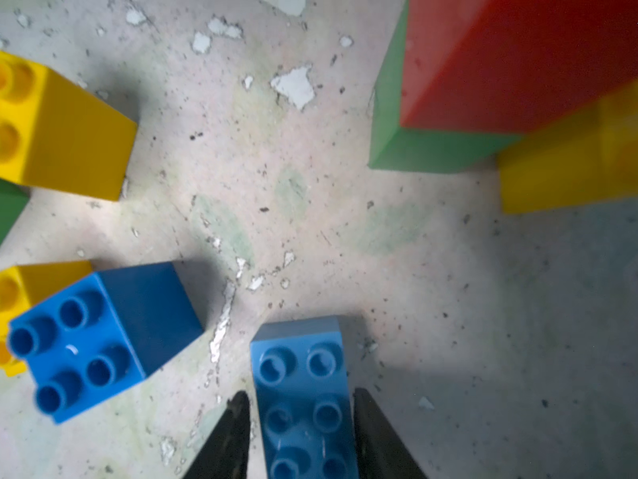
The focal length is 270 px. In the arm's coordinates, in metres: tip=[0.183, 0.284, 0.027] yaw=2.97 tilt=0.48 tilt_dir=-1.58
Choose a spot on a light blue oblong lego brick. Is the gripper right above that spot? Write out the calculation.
Light blue oblong lego brick: pixel (302, 373)
Going straight down, the gripper lands at: (296, 402)
Offset right in the picture ≈ 0.003 m
Offset up in the picture ≈ 0.013 m
Picture right, in the arm's axes = (cos(yaw), sin(yaw)) = (cos(2.97), sin(2.97)) = (-0.985, 0.171)
Picture up, in the arm's axes = (-sin(yaw), cos(yaw)) = (-0.171, -0.985)
Move = offset right · picture right + offset up · picture up = 0.003 · (-0.985, 0.171) + 0.013 · (-0.171, -0.985) = (-0.005, -0.012) m
New position = tip + move = (0.183, 0.284) + (-0.005, -0.012) = (0.178, 0.272) m
Length of the move = √((-0.005)² + (-0.012)²) = 0.013 m
Lined up (within 0.02 m)? 0.013 < 0.02, so yes
